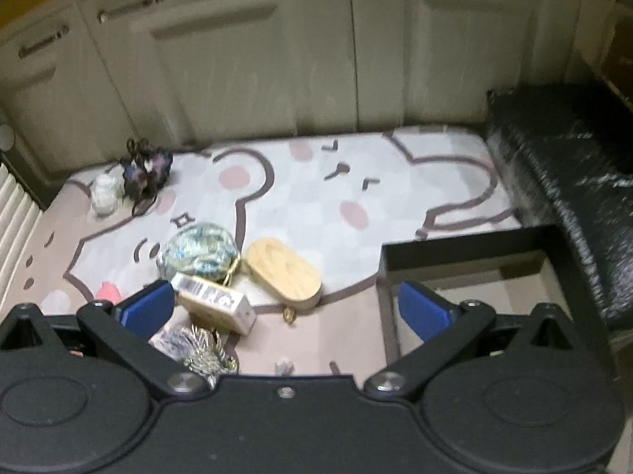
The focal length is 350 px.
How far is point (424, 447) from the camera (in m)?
0.040
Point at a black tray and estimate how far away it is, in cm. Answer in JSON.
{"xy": [468, 246], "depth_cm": 30.0}
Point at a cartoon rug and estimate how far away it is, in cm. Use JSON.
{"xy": [375, 181], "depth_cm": 43.9}
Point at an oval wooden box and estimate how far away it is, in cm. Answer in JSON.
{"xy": [284, 270], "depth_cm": 34.4}
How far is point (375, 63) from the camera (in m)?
0.430
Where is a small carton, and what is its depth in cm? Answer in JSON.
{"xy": [214, 300], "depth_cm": 29.5}
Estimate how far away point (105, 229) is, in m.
0.458
